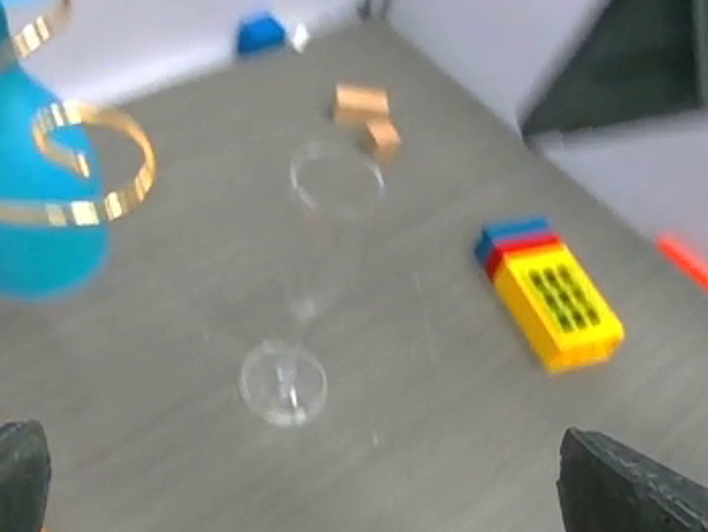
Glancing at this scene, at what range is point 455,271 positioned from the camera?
0.764m

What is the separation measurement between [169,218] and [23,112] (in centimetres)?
33.8

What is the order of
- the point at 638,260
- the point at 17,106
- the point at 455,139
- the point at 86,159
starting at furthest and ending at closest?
the point at 455,139 > the point at 638,260 > the point at 86,159 > the point at 17,106

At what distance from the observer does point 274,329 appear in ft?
2.232

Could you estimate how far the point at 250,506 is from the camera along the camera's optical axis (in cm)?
57.8

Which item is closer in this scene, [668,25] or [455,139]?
[668,25]

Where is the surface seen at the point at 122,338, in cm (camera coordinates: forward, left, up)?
(64.5, 17.3, -5.4)

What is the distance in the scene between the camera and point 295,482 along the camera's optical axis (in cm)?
59.7

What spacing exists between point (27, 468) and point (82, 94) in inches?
29.02

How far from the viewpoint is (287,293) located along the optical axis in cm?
70.8

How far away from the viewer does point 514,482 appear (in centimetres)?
63.6

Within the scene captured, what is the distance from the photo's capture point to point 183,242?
720 millimetres

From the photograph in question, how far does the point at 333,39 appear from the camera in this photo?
37.52 inches

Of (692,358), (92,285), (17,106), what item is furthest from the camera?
(692,358)

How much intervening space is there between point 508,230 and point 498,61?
0.257 metres

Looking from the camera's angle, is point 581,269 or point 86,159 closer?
point 86,159

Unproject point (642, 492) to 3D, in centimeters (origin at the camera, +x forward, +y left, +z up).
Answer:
(11.2, -3.7, -2.9)

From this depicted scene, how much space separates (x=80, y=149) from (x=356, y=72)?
533mm

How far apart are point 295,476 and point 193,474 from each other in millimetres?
70

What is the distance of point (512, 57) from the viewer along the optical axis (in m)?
0.934

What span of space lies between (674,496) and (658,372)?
667 millimetres

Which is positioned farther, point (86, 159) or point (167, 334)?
point (167, 334)

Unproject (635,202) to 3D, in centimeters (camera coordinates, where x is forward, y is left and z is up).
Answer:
(87.9, -27.5, 6.1)
